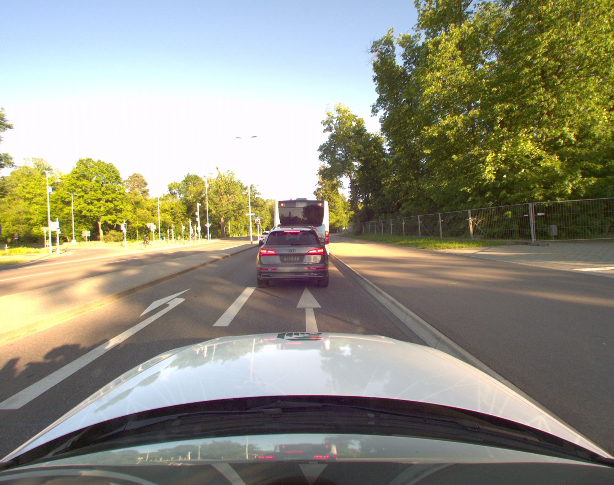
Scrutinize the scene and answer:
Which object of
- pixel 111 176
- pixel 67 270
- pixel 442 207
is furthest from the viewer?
pixel 111 176

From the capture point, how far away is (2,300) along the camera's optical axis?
5.60 m

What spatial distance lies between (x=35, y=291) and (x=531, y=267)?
41.9ft

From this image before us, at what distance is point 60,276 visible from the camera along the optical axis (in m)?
9.77

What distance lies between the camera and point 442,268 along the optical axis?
8.45 m

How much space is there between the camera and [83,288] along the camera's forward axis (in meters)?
6.77

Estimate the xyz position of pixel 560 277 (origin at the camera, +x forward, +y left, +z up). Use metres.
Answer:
(6.38, -5.63, -0.75)

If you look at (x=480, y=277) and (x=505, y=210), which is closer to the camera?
(x=480, y=277)

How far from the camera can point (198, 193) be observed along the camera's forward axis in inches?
3023

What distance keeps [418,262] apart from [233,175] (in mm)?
64951

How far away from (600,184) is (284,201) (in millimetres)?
14722

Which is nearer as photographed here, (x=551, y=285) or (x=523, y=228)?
(x=551, y=285)

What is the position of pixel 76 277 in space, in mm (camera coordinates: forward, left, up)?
(9521, 8246, -1230)

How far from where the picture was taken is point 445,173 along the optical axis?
2113cm

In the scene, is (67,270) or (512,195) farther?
(512,195)

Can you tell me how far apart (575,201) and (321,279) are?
14.5m

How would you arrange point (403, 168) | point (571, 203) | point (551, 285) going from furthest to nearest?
point (403, 168)
point (571, 203)
point (551, 285)

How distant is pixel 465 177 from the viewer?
19.1 meters

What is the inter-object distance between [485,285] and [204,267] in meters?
9.85

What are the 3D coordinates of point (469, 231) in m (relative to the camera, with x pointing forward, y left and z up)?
(17.98, -10.41, 0.72)

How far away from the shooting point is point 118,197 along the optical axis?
66825 mm

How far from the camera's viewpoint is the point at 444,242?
16.4 metres

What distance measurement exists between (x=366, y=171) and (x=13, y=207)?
8010cm
